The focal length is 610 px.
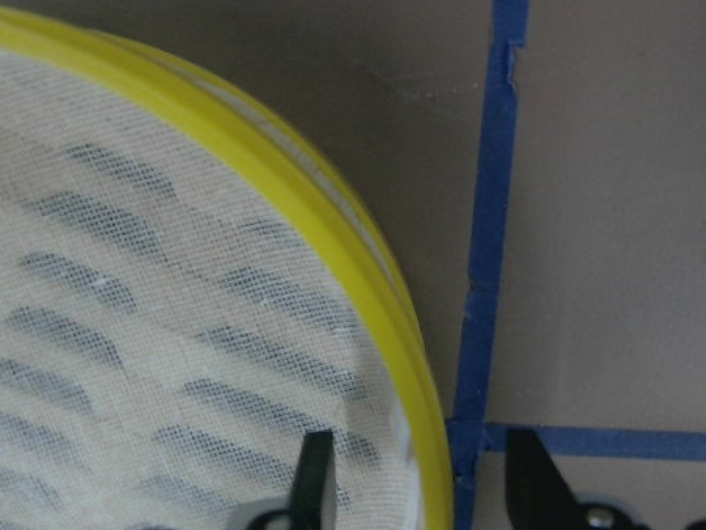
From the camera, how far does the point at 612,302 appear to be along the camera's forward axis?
0.599 feet

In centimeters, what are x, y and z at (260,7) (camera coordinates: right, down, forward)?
(-2.5, -7.1, 16.7)

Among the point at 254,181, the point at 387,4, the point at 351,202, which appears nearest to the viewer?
the point at 254,181

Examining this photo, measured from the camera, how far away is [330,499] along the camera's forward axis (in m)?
0.139

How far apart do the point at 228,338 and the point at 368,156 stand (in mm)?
64

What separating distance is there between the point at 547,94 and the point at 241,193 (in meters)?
0.091

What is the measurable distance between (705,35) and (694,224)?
5.3 cm

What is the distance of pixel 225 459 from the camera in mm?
165

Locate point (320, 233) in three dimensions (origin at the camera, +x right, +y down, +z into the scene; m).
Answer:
(-0.006, -0.006, 0.118)

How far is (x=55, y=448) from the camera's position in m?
0.168

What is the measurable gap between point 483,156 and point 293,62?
60 millimetres

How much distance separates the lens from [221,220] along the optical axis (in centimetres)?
14.8

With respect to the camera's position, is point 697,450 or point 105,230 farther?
point 697,450

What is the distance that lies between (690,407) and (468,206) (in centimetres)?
9.7

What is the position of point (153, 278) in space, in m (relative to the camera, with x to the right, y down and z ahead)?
(-0.050, 0.003, 0.155)

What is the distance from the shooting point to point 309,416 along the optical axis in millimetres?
160

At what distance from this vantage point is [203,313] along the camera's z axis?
157 mm

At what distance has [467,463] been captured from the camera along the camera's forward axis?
0.197 meters

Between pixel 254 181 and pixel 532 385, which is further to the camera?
pixel 532 385

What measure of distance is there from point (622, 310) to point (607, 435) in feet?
0.136

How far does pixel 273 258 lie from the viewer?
0.149m

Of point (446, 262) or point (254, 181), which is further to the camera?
point (446, 262)

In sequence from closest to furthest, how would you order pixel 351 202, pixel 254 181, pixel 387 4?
pixel 254 181 < pixel 351 202 < pixel 387 4
